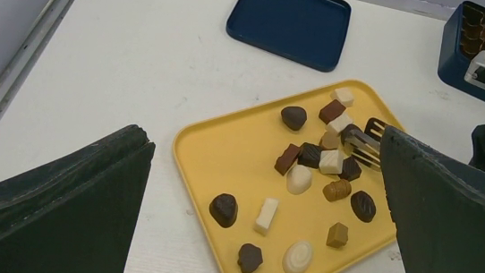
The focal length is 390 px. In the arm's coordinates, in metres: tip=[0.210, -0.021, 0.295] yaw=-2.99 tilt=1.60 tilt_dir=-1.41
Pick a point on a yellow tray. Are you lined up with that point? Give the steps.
Yellow tray: at (230, 146)
Going straight down, the gripper lands: below the picture
Offset right in the picture: about 0.016 m
Offset up in the picture: about 0.171 m
Picture right, in the arm's axes = (cos(yaw), sin(yaw)) = (cos(-2.99), sin(-2.99)) = (-0.989, -0.151)
Picture up, in the arm's axes = (-sin(yaw), cos(yaw)) = (0.151, -0.989)
Move = offset right * picture right + offset up * picture up = 0.016 * (-0.989, -0.151) + 0.171 * (0.151, -0.989) = (0.010, -0.172) m
New position = tip + move = (0.210, -0.021) + (0.010, -0.172) = (0.220, -0.193) m
Length of the move = sqrt(0.010^2 + (-0.172)^2) = 0.172 m
Lined up (within 0.02 m)? 0.172 >= 0.02, so no
